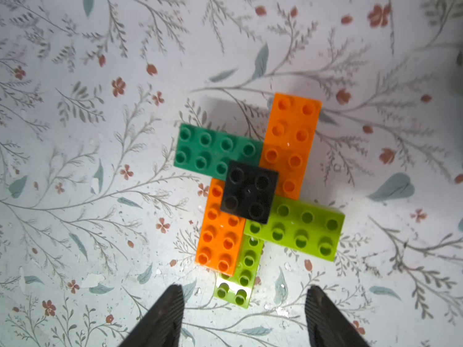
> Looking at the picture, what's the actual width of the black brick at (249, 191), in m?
0.031
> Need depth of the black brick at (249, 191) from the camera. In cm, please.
12.8
